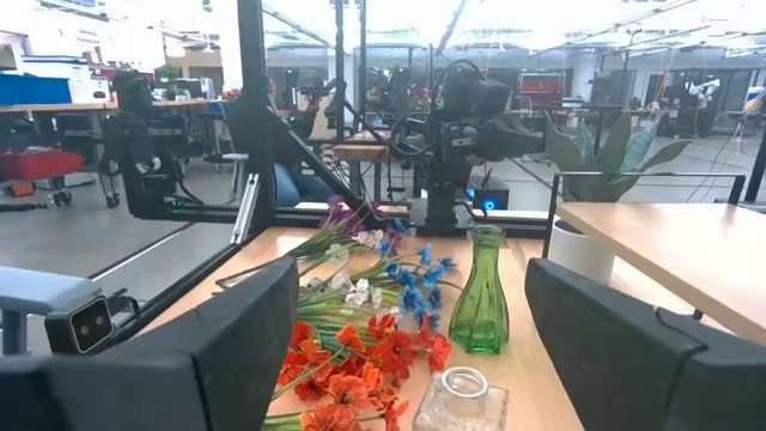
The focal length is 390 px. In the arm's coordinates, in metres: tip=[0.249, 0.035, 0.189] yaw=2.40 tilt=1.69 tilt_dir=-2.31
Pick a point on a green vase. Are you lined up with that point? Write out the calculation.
Green vase: at (480, 315)
Where the gripper would land, going straight down: below the image
Offset right in the image ~ 0.093 m
Offset up in the image ~ 0.268 m
Image right, in the arm's axes = (cos(yaw), sin(yaw)) = (cos(2.40), sin(2.40)) = (-0.737, 0.675)
Image up, in the arm's axes = (-sin(yaw), cos(yaw)) = (-0.675, -0.737)
Move = offset right * image right + offset up * image up = 0.093 * (-0.737, 0.675) + 0.268 * (-0.675, -0.737) = (-0.249, -0.135) m
New position = tip + move = (0.249, 0.035) + (-0.249, -0.135) = (0.000, -0.100) m
Distance to move = sqrt((-0.249)**2 + (-0.135)**2) = 0.283 m
Lined up (within 0.02 m)? 0.283 >= 0.02, so no
